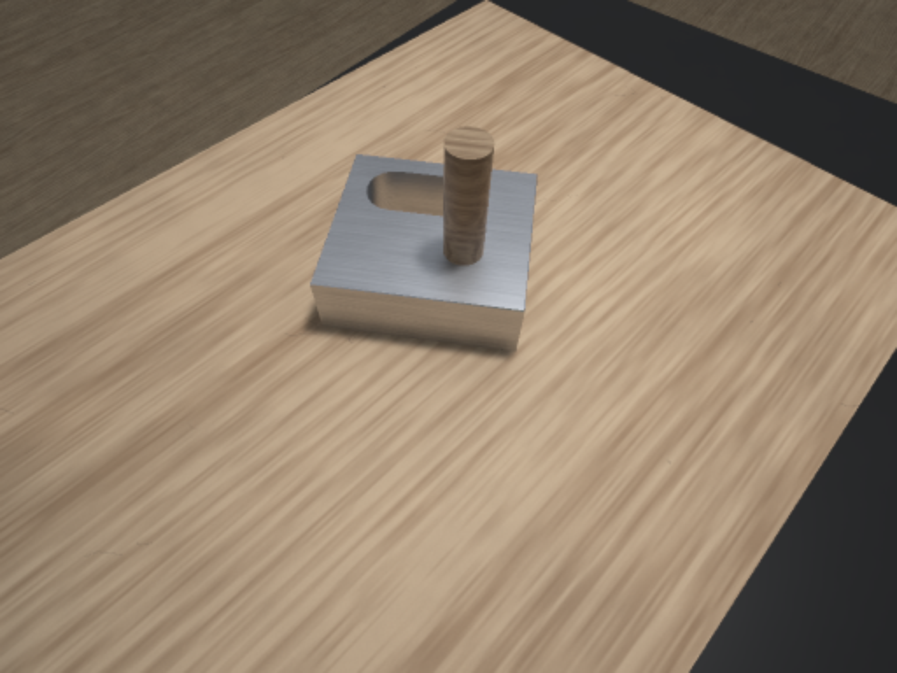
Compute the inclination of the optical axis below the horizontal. 57 deg
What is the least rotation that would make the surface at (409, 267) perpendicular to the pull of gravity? 0 deg
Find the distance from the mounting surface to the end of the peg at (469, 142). 2.6 inches
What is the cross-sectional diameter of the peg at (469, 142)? 0.8 inches
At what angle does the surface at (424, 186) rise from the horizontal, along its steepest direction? 90 deg
